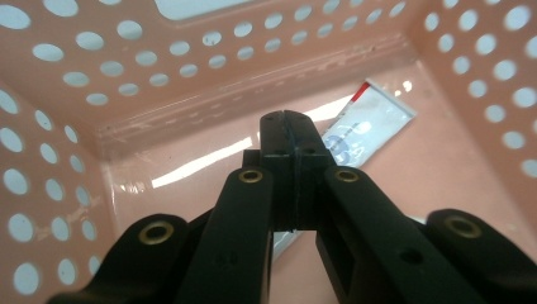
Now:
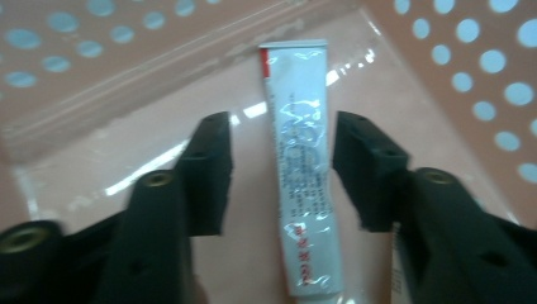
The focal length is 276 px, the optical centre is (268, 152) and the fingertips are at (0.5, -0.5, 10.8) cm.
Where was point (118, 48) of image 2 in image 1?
[209, 72]
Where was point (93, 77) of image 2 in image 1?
[180, 93]
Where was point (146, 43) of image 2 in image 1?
[231, 70]
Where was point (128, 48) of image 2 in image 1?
[216, 73]
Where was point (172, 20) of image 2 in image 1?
[259, 54]
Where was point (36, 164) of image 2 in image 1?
[120, 163]
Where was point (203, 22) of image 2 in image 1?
[281, 58]
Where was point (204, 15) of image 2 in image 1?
[284, 53]
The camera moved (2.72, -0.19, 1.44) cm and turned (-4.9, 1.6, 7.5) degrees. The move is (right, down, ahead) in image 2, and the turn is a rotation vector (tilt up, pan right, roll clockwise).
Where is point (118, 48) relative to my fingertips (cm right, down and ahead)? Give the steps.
Same point in image 1: (209, 72)
Lens distortion: small
Without the rotation = (209, 72) rotated by (4.9, -1.6, -7.5) degrees = (187, 54)
Parallax in x = 187 - 118 = 69 px
Pixels from centre = 187 - 268 = -81 px
Depth = (focal length · move right - pixels from centre · move ahead) / parallax = (276 · 2.72 - (-81) · 1.44) / 69 = (750.72 - (-116.64)) / 69 = 867.36 / 69 = 12.6 cm
Right of the camera = (x - centre x) · depth / focal length = (118 - 268) · 12.6 / 276 = -6.8 cm
Down from the camera = (y - centre y) · depth / focal length = (48 - 152) · 12.6 / 276 = -4.7 cm
From the fingertips = (right, down, depth) - fingertips = (-6.8, -4.7, 12.6) - (0.5, -0.5, 10.8) = (-7.3, -4.2, 1.8) cm
Would closing now pinch that exact spot? no
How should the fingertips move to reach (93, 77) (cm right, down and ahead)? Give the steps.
Same point in image 1: (180, 93)
Lens distortion: small
Without the rotation = (180, 93) rotated by (4.9, -1.6, -7.5) degrees = (161, 80)
Parallax in x = 161 - 93 = 68 px
Pixels from centre = 161 - 268 = -107 px
Depth = (focal length · move right - pixels from centre · move ahead) / parallax = (276 · 2.72 - (-107) · 1.44) / 68 = (750.72 - (-154.08)) / 68 = 904.8 / 68 = 13.3 cm
Right of the camera ≈ -8.6 cm
Down from the camera ≈ -3.6 cm
From the fingertips = (right, down, depth) - fingertips = (-8.6, -3.6, 13.3) - (0.5, -0.5, 10.8) = (-9.1, -3.1, 2.5) cm
Would closing now pinch that exact spot? no
